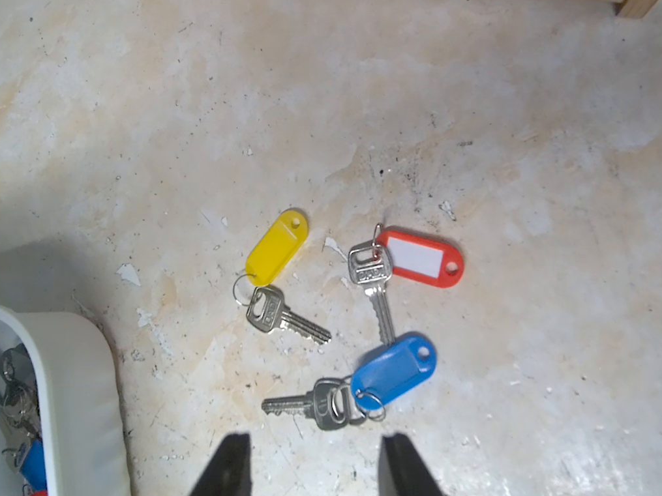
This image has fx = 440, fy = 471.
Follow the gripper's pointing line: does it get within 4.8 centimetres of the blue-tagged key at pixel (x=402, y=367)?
Nope.
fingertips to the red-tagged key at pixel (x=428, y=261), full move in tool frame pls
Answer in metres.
Right: 0.07 metres, down: 0.04 metres, forward: 0.14 metres.
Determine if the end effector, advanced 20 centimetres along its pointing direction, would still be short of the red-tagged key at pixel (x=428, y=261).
Nope.
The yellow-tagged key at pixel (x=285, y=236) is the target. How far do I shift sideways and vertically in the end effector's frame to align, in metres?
Left: 0.01 metres, down: 0.04 metres.
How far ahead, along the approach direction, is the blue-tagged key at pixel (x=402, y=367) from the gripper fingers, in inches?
4 inches.
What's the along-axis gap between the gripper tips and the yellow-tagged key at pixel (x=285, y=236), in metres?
0.16 metres.
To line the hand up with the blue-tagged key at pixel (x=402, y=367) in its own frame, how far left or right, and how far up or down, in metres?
Right: 0.05 metres, down: 0.08 metres.
